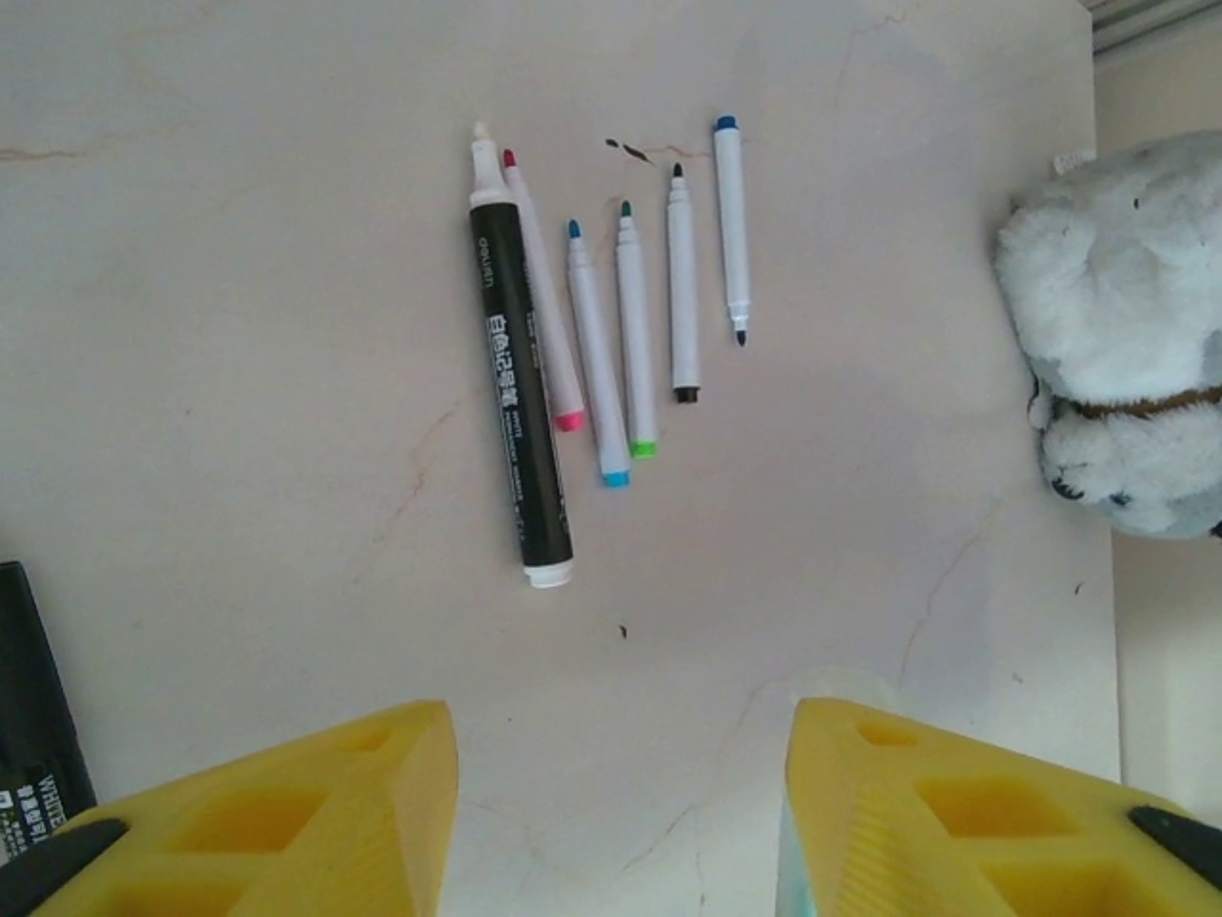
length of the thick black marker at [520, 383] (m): 0.141
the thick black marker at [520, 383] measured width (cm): 1.5
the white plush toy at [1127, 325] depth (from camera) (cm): 41.9
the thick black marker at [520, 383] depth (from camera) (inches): 8.6
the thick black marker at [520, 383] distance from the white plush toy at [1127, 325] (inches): 14.9
